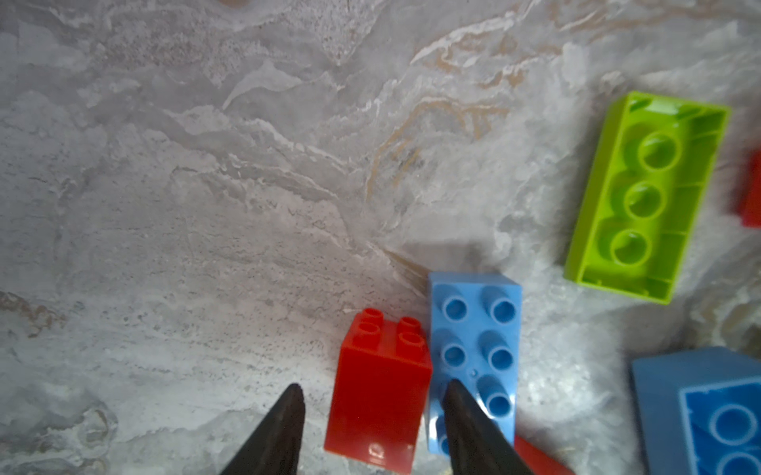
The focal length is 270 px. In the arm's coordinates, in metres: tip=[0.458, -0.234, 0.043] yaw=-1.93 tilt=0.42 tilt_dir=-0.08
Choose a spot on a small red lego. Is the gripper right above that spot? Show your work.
Small red lego: at (379, 395)
Going straight down, the gripper lands at: (369, 399)
Gap right in the picture ≈ 0.004 m
Gap up in the picture ≈ 0.003 m
Picture right, in the arm's axes = (cos(yaw), sin(yaw)) = (cos(-1.93), sin(-1.93)) = (-0.352, -0.936)
Picture up, in the arm's axes = (-sin(yaw), cos(yaw)) = (0.936, -0.352)
Move = gap right * picture right + gap up * picture up = 0.004 * (-0.352, -0.936) + 0.003 * (0.936, -0.352) = (0.001, -0.005) m
Target = tip + move = (0.458, -0.234) + (0.001, -0.005) = (0.459, -0.239) m
Length of the move = sqrt(0.001^2 + (-0.005)^2) = 0.005 m
Lined up (within 0.02 m)? 0.005 < 0.02, so yes
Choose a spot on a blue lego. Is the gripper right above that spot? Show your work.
Blue lego: at (474, 341)
Going straight down, the gripper lands at: (369, 399)
Gap right in the picture ≈ 0.037 m
Gap up in the picture ≈ 0.018 m
Picture right, in the arm's axes = (cos(yaw), sin(yaw)) = (cos(-1.93), sin(-1.93)) = (-0.352, -0.936)
Picture up, in the arm's axes = (-sin(yaw), cos(yaw)) = (0.936, -0.352)
Move = gap right * picture right + gap up * picture up = 0.037 * (-0.352, -0.936) + 0.018 * (0.936, -0.352) = (0.004, -0.041) m
Target = tip + move = (0.458, -0.234) + (0.004, -0.041) = (0.462, -0.275) m
Length of the move = sqrt(0.004^2 + (-0.041)^2) = 0.041 m
Lined up (within 0.02 m)? 0.041 >= 0.02, so no
